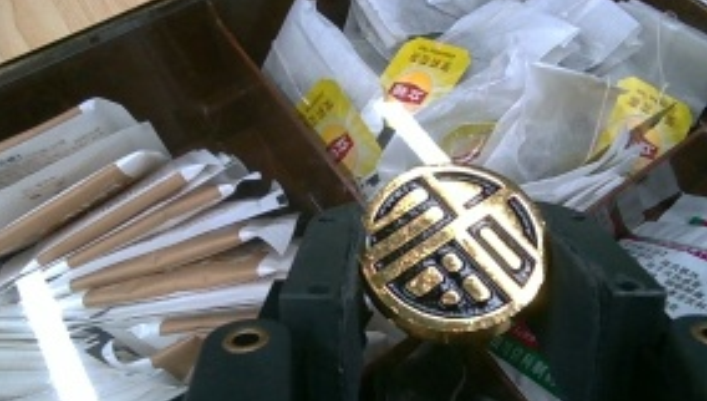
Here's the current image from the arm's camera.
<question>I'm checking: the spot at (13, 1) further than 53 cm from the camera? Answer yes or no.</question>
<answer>No</answer>
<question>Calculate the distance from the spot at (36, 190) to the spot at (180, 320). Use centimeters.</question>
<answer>6.4 cm</answer>
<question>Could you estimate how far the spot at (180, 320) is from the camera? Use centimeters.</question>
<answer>12.2 cm</answer>
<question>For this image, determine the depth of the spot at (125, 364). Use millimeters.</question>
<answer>117 mm</answer>
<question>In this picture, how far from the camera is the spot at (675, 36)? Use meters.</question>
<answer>0.160 m</answer>
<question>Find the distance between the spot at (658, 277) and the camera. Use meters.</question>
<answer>0.138 m</answer>
